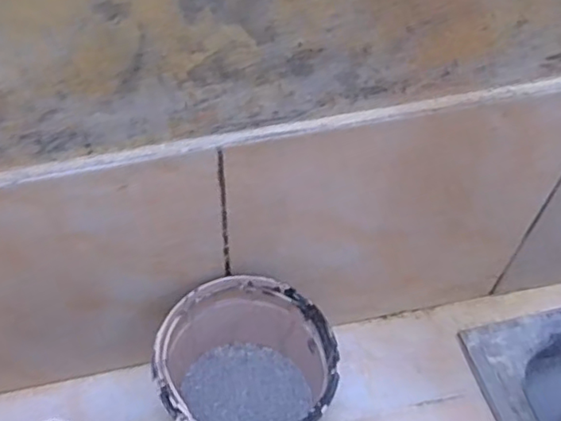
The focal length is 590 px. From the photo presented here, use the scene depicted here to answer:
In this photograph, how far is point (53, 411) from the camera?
2.506 feet

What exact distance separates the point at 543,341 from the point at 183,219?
22.26 inches

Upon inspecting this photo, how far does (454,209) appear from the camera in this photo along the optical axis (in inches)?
28.16

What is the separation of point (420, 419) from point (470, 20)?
514 millimetres

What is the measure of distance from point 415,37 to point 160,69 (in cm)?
21.6

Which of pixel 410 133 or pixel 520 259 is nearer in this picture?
pixel 410 133

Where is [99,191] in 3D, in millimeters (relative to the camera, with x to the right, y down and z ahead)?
(-170, -17, 546)

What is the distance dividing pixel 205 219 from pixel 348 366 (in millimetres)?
336

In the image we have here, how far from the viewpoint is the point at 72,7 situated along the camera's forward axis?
1.378 feet

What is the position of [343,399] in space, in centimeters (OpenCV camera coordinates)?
(8.2, 25.4, 78.4)

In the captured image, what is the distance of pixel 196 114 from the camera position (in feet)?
1.734

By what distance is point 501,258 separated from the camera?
32.64 inches

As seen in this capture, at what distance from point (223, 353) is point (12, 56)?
1.495 feet

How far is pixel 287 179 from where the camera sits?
1.977 ft

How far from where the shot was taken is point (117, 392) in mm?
773

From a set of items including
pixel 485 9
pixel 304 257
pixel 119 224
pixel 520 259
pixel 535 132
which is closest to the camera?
pixel 485 9

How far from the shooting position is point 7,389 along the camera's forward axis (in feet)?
2.543

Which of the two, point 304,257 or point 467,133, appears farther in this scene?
point 304,257

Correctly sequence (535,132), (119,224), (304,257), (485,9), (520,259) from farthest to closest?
(520,259)
(304,257)
(535,132)
(119,224)
(485,9)

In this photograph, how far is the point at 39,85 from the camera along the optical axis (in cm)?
46.1

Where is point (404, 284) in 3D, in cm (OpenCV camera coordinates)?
(16.6, 10.4, 82.5)

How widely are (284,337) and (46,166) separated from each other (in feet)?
1.233

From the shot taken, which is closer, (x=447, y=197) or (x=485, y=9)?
(x=485, y=9)
